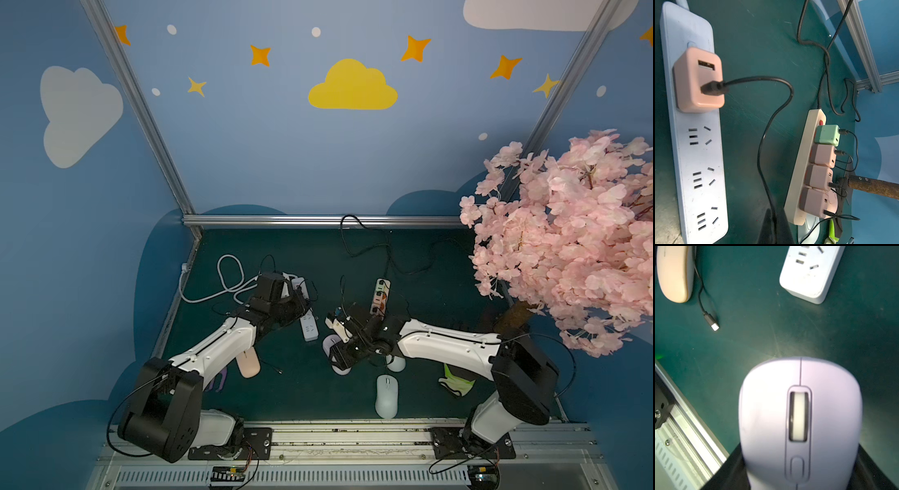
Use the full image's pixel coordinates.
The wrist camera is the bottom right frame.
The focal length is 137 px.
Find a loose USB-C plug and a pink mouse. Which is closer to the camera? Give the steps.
Loose USB-C plug: at (715, 326), depth ≈ 19.0 cm
Pink mouse: at (831, 416), depth ≈ 6.0 cm
Compare the depths: 6.0 < 19.0
Closer to the camera: pink mouse
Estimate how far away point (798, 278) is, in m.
0.12
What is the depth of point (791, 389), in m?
0.06
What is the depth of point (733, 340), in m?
0.18
